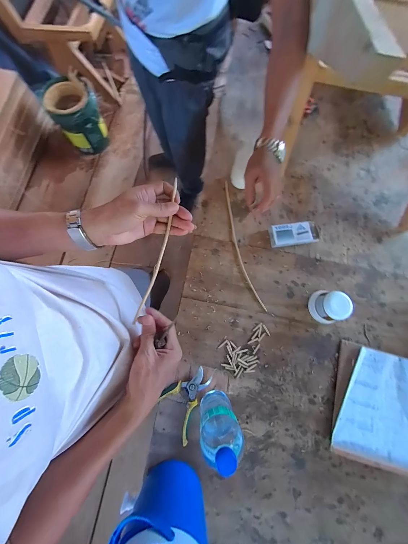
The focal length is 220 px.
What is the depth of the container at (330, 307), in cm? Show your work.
Edges: (307, 307), (353, 307)
Real size ≈ 12.9 cm
Size in pixels = 353 - 307 = 46 px
Distance from the camera = focal length * real size / size in pixels = 220 * 12.9 / 46 = 61.7 cm
